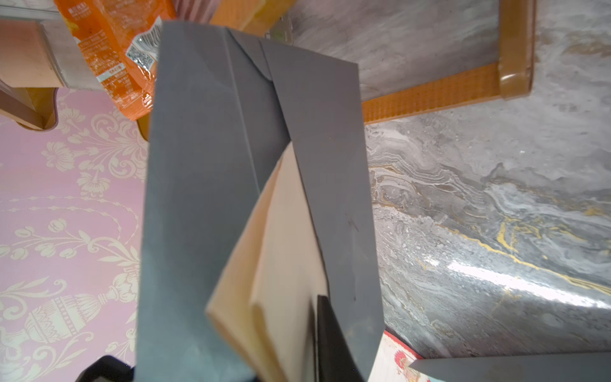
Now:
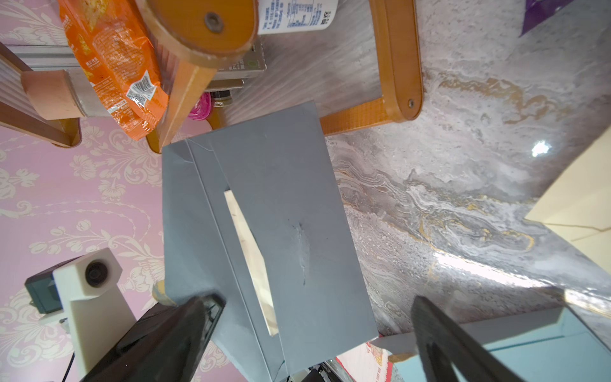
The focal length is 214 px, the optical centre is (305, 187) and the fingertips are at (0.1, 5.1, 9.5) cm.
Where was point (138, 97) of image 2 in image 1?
[142, 58]
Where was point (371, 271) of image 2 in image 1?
[415, 284]
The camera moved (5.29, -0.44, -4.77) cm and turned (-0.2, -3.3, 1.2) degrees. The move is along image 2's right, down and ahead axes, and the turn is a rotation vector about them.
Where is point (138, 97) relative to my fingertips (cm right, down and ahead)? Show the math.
In image 1: (142, 58)
Lens distortion: small
Corrected for the turn = (142, 58) rotated by (0.2, 3.3, -1.2) degrees = (158, 65)
Parallax in y = 65 - 97 = -32 px
Pixels from centre = 65 - 187 = -122 px
Depth = (focal length * move down - pixels from centre * move ahead) / parallax = (214 * (-0.44) - (-122) * (-4.77)) / (-32) = (-94.16 - 581.94) / (-32) = -676.1 / (-32) = 21.1 cm
Right of the camera: about -16.5 cm
Down from the camera: about -8.2 cm
From the fingertips = (right, down, depth) - fingertips = (-16.5, -8.2, 21.1) - (0.1, 5.1, 9.5) = (-16.6, -13.3, 11.6) cm
If I closed now, would that point be between the fingertips? no
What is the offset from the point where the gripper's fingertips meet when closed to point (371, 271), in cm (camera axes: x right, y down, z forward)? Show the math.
In image 1: (415, 284)
Lens distortion: small
Corrected for the turn = (415, 284) rotated by (0.2, 3.3, -1.2) degrees = (433, 284)
Parallax in x = 433 - 371 = 62 px
Pixels from centre = 433 - 305 = 128 px
Depth = (focal length * move right - pixels from centre * move ahead) / parallax = (214 * 5.29 - 128 * (-4.77)) / 62 = (1132.06 - (-610.56)) / 62 = 1742.62 / 62 = 28.1 cm
Right of the camera: about 8.6 cm
Down from the camera: about 10.2 cm
From the fingertips = (right, down, depth) - fingertips = (8.6, 10.2, 28.1) - (0.1, 5.1, 9.5) = (8.5, 5.1, 18.6) cm
If I closed now, would that point be between the fingertips? no
